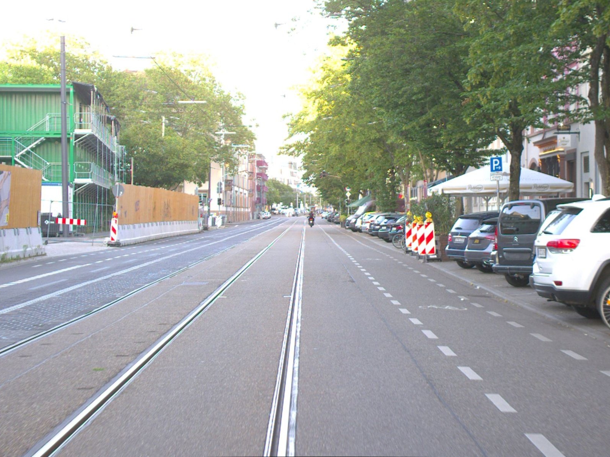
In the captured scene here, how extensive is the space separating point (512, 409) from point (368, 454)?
2363 millimetres

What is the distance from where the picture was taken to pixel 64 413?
986cm

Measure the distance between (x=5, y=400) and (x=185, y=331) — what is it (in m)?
6.28

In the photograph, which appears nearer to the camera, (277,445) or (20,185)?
(277,445)

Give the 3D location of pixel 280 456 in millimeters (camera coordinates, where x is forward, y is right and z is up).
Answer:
(8019, -153, -1390)

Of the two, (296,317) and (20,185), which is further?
(20,185)

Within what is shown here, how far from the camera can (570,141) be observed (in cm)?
4898

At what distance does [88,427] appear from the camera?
9258 millimetres

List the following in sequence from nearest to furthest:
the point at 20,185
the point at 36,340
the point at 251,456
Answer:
the point at 251,456 < the point at 36,340 < the point at 20,185

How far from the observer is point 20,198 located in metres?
41.4

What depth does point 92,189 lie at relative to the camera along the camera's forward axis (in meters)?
77.4

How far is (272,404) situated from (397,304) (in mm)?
11411

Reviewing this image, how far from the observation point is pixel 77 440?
347 inches

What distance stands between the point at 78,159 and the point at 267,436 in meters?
64.4

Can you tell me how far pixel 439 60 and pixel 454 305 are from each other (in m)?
17.6

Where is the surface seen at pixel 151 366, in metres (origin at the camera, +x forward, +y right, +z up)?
(12.77, -1.50, -1.35)

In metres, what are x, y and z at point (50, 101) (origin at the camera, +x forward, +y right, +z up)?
(77.17, -15.05, 7.47)

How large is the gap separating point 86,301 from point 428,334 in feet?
24.9

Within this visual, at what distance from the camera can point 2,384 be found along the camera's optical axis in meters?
11.4

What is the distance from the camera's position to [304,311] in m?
20.1

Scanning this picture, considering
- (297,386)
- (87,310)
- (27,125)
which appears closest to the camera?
(297,386)

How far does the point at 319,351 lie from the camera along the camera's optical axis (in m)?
14.0
